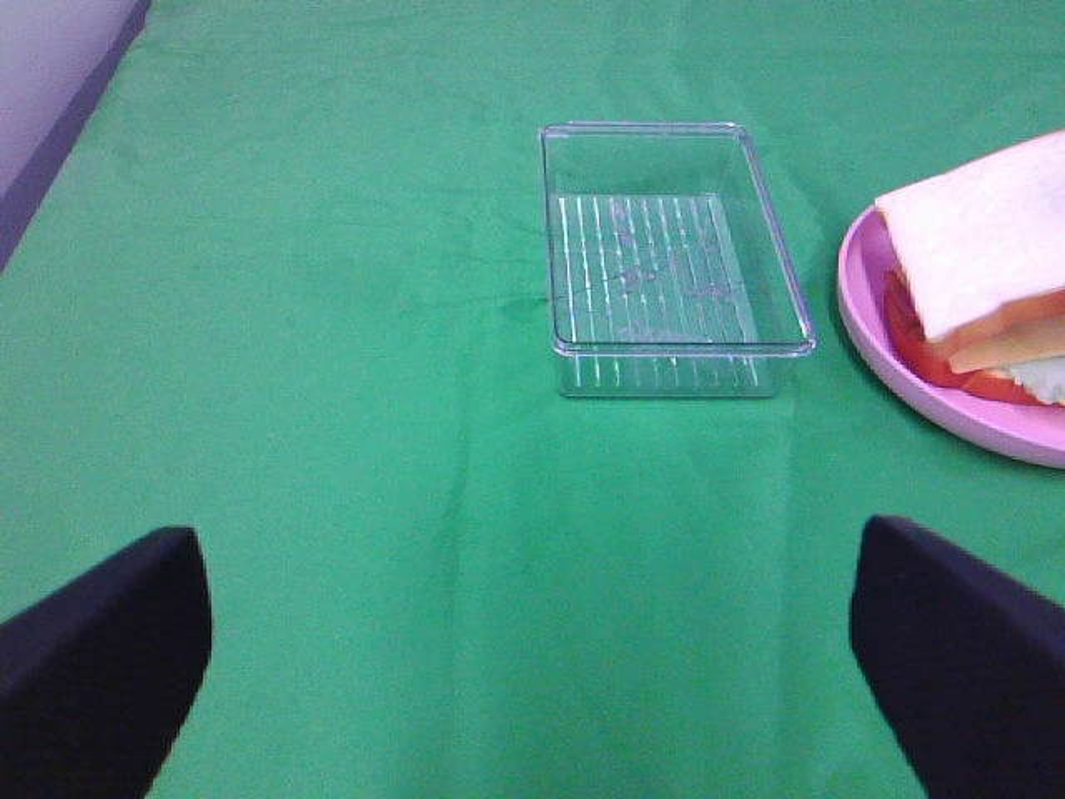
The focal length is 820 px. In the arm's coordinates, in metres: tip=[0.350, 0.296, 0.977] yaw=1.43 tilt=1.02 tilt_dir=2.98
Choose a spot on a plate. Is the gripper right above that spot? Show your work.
Plate: pixel (1015, 431)
Where the gripper would land: below the image
Error right in the image ≈ 0.250 m
Error up in the image ≈ 0.172 m
Image right, in the arm's axes = (cos(yaw), sin(yaw)) = (cos(1.43), sin(1.43)) = (0.140, 0.990)
Image up, in the arm's axes = (-sin(yaw), cos(yaw)) = (-0.990, 0.140)
Move = error right * image right + error up * image up = 0.250 * (0.140, 0.990) + 0.172 * (-0.990, 0.140) = (-0.135, 0.272) m
Goal = tip + move = (0.350, 0.296) + (-0.135, 0.272) = (0.215, 0.568) m
Distance to move = sqrt((-0.135)^2 + 0.272^2) = 0.304 m
Lined up (within 0.02 m)? 0.304 >= 0.02, so no
